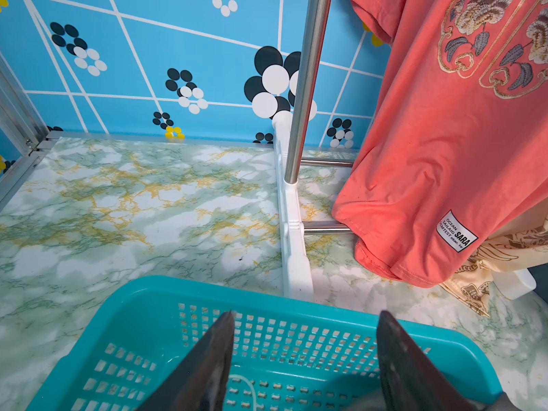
The axial distance from the jaws to the teal basket at column 304, row 347 is 8.3cm.
The left-right offset of the teal basket at column 304, row 347 with respect to the end effector is 0.4cm right.
In the eye-in-hand camera, the up/down gap between the gripper's aim and the teal basket at column 304, row 347 is 15.4cm down.
